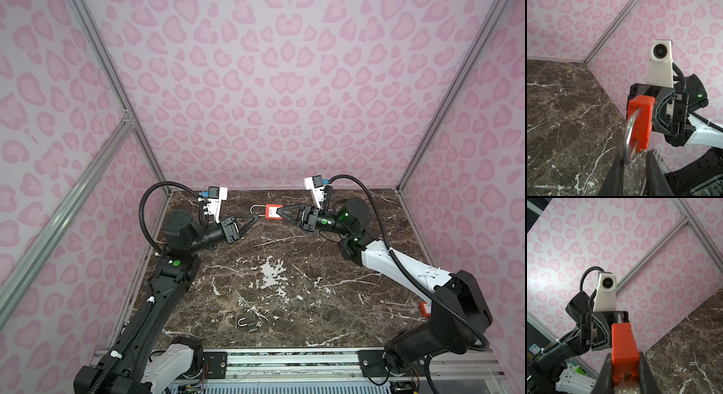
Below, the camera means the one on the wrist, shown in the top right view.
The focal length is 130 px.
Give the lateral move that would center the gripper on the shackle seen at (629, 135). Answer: left: 0.003 m
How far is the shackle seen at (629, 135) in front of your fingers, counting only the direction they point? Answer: 0.009 m
